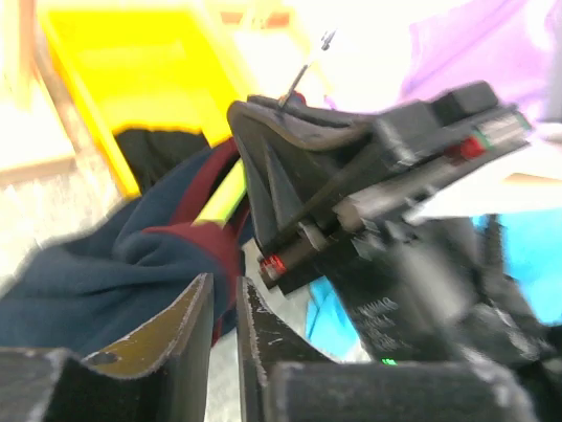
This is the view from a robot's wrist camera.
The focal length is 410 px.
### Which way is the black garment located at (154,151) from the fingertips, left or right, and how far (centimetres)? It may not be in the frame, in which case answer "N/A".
11.2 centimeters to the left.

